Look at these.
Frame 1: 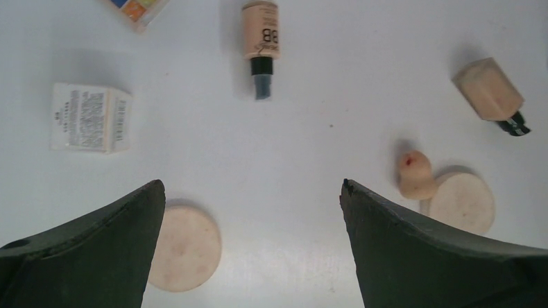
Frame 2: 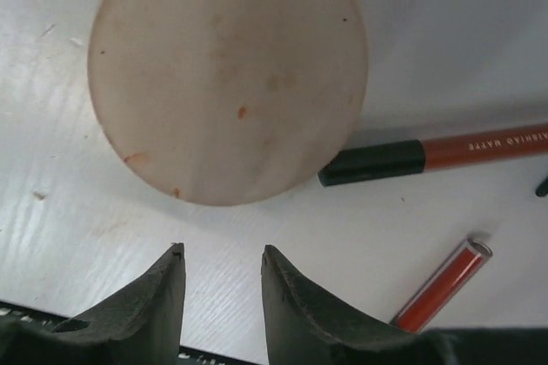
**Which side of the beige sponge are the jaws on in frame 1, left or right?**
Left

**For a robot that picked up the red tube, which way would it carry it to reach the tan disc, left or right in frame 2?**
Left

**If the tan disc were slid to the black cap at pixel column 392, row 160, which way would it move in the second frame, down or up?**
Down

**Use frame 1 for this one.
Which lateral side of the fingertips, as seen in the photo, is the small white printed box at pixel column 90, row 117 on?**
Left

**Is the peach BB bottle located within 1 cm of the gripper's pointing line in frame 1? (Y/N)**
N

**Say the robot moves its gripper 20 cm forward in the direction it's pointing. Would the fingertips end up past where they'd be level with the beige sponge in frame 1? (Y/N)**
Y

